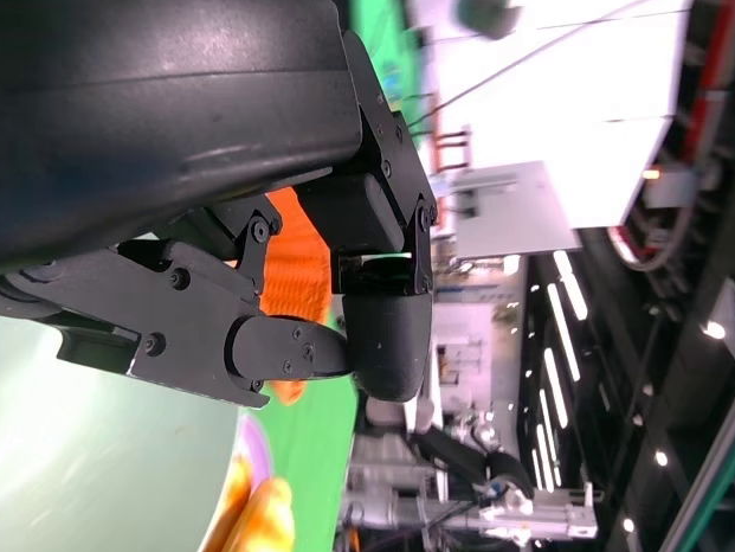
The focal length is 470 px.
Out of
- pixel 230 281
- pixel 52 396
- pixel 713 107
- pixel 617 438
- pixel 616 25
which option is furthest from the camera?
pixel 617 438

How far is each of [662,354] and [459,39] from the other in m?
4.05

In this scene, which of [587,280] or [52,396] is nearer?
[52,396]

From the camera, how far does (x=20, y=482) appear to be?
223mm

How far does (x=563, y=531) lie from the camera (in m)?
2.39

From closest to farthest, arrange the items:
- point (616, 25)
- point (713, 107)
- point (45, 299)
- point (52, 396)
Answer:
point (45, 299) < point (52, 396) < point (616, 25) < point (713, 107)

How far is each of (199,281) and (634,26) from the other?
82.62 inches

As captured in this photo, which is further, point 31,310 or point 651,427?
point 651,427

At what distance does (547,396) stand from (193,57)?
254.02 inches

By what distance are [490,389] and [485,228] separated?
5.05 meters

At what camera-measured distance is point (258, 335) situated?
10.8 centimetres

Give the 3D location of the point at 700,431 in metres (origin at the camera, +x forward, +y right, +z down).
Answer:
(4.251, 3.122, 1.461)

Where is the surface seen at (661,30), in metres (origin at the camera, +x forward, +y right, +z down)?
(1.679, 1.090, -0.912)

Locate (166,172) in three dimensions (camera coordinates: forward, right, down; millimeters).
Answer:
(60, -26, -14)

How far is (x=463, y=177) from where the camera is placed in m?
1.60

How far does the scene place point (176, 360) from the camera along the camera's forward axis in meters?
0.09

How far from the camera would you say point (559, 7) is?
1.69 m

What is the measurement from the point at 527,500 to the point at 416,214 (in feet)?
7.45

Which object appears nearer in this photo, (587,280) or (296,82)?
(296,82)

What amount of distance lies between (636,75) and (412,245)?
2105mm

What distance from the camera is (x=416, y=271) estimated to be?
134 millimetres

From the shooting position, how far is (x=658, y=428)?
450.2cm

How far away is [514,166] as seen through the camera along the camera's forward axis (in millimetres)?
1611
